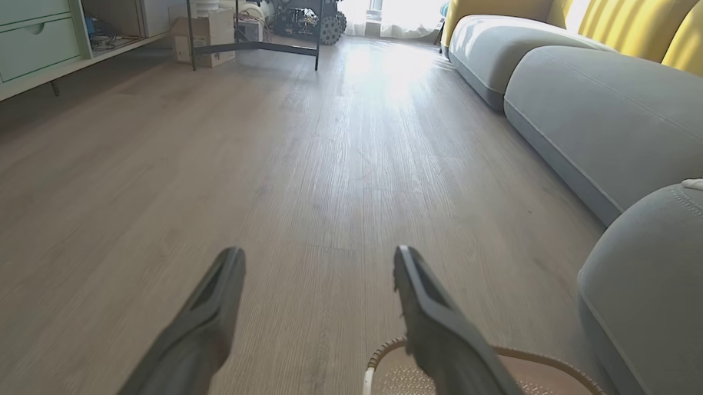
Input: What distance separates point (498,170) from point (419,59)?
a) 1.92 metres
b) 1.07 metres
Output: a)
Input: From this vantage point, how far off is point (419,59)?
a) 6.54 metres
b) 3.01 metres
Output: b)
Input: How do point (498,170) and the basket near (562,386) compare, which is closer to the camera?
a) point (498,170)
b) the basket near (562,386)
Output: b)
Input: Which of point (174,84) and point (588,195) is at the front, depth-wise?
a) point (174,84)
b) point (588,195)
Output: b)
